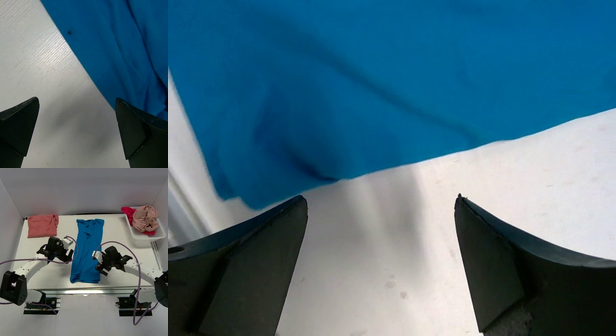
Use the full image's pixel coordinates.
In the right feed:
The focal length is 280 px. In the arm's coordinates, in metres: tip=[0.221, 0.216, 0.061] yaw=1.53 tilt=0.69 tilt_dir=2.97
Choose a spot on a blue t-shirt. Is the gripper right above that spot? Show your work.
Blue t-shirt: pixel (378, 77)
Where the gripper would land: (375, 181)
Gap right in the image ≈ 0.001 m
Gap up in the image ≈ 0.070 m
Image right, in the arm's axes = (cos(yaw), sin(yaw)) = (cos(1.53), sin(1.53)) = (0.041, 0.999)
Image up, in the arm's axes = (-sin(yaw), cos(yaw)) = (-0.999, 0.041)
Move = gap right · image right + gap up · image up = 0.001 · (0.041, 0.999) + 0.070 · (-0.999, 0.041) = (-0.070, 0.004) m
Goal = tip + move = (0.221, 0.216) + (-0.070, 0.004) = (0.151, 0.220) m
Length of the move = √((-0.070)² + 0.004²) = 0.070 m
Lined up (within 0.02 m)? 0.070 ≥ 0.02, so no
